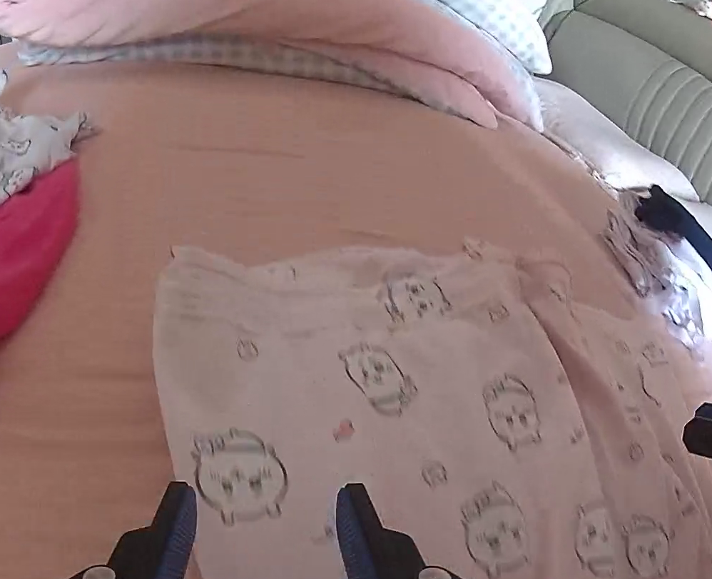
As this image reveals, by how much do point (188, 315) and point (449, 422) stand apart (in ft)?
0.46

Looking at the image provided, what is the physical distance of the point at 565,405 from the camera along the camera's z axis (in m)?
0.24

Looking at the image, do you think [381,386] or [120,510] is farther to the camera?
[381,386]

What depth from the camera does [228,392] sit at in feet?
0.60

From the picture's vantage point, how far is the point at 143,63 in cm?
60.3

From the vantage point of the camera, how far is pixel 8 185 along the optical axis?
250 mm

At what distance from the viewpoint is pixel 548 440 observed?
0.732 ft

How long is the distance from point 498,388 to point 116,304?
220 mm

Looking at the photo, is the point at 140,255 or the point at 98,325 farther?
the point at 140,255

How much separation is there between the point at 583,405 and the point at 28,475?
0.33 m

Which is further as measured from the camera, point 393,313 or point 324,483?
point 393,313

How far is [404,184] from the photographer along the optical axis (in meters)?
0.43

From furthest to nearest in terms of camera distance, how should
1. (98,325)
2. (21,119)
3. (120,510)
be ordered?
(21,119) > (98,325) > (120,510)

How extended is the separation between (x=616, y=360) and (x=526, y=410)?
15.1 centimetres

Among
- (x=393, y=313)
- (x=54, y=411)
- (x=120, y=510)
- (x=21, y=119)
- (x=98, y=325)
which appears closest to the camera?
(x=120, y=510)

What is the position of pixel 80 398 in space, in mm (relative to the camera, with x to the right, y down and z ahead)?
(-127, 47, 170)

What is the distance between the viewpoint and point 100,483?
14.4 centimetres

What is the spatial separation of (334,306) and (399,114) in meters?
0.47

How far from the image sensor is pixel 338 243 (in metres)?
0.32

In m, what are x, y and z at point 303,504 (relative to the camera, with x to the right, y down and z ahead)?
(-0.019, 0.084, 0.158)

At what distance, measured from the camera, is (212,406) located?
0.17 metres

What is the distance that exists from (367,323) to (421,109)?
1.805 ft

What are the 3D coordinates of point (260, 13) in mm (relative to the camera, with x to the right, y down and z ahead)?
(-107, -397, 523)
